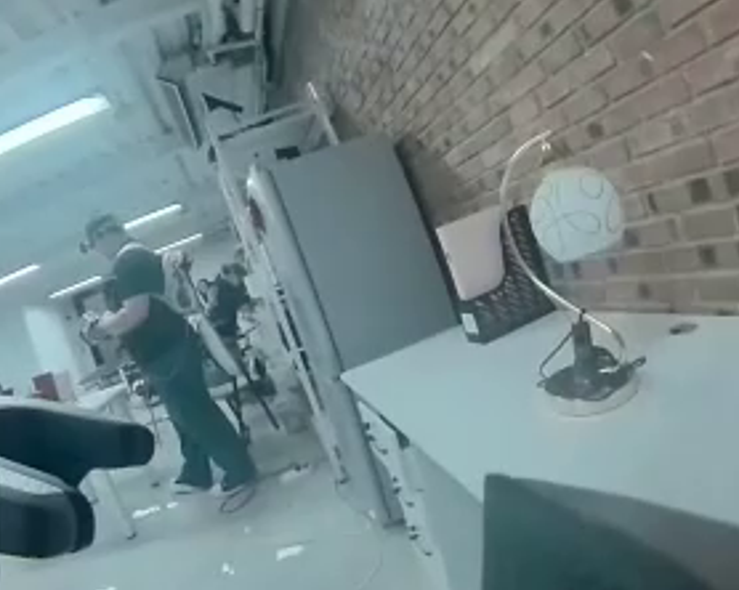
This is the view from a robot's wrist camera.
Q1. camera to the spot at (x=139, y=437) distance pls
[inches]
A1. 7.2

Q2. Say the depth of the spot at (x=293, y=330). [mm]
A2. 1893

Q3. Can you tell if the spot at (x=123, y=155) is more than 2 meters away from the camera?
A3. Yes

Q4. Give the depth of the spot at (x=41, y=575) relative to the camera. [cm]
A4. 137.4

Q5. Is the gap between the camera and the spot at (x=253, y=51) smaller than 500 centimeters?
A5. Yes

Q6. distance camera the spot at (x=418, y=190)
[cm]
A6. 163.8

